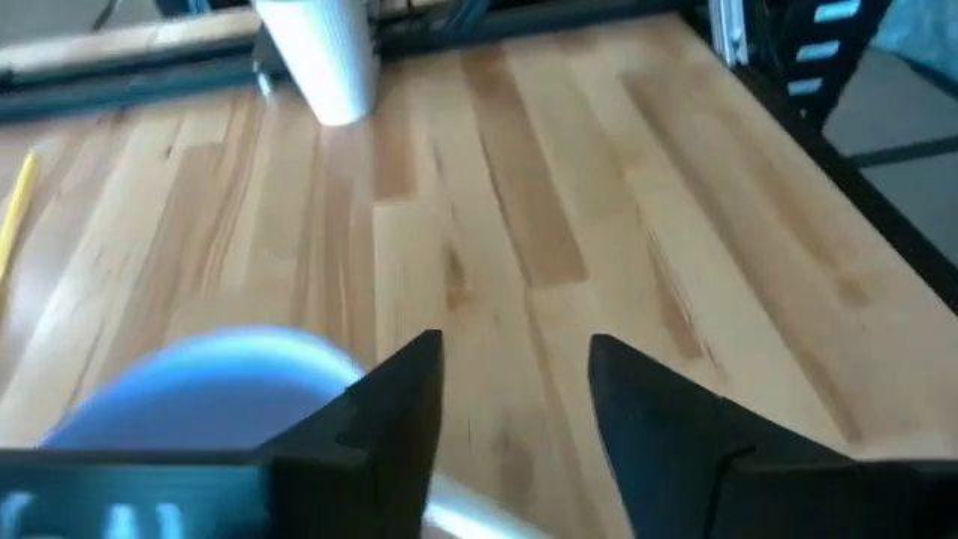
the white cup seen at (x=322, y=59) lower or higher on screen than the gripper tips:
Higher
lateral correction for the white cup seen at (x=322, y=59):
Left
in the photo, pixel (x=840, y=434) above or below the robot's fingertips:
Below
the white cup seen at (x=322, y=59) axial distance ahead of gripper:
32.2 cm
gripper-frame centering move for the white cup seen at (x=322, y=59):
Left 13.8 cm, up 8.5 cm
